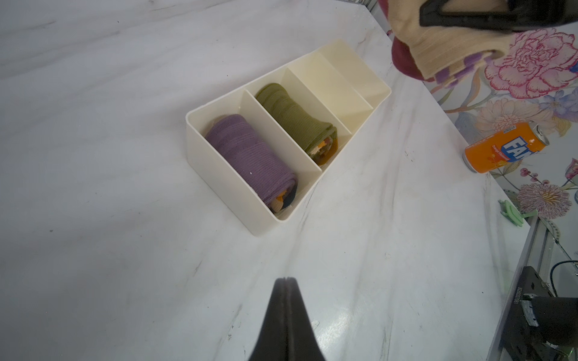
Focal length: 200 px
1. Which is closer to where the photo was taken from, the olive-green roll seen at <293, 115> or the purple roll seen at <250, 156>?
purple roll
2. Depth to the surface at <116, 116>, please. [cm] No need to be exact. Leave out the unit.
21
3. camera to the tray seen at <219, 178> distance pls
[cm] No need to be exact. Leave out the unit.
19
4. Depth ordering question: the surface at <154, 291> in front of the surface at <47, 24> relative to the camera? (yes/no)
yes
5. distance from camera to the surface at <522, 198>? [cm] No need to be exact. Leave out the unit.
53
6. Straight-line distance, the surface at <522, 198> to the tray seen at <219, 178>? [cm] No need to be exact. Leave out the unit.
77
